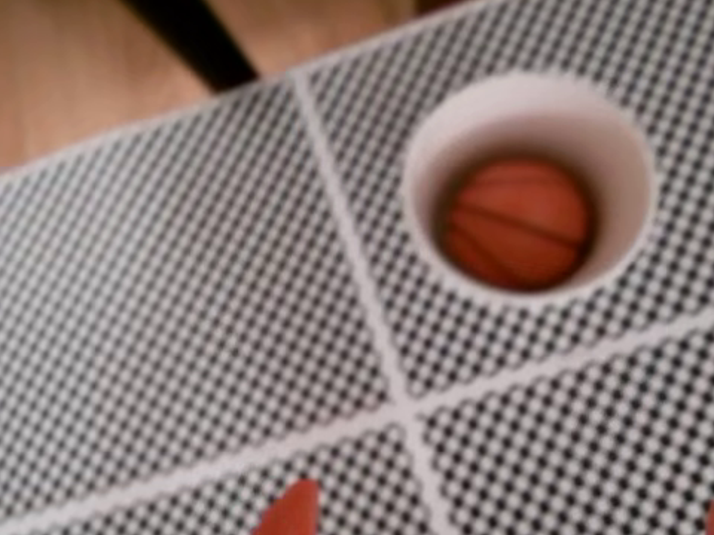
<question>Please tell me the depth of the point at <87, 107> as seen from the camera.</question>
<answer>Somewhere near 95.8 cm.</answer>
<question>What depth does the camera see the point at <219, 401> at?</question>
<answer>29.2 cm, roughly.</answer>
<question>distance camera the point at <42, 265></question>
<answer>It's 32.2 cm away.</answer>
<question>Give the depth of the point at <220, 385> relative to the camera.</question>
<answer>29.3 cm.</answer>
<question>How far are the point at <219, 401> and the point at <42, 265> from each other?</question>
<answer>Around 14.1 cm.</answer>
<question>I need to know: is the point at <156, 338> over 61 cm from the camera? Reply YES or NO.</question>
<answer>NO</answer>
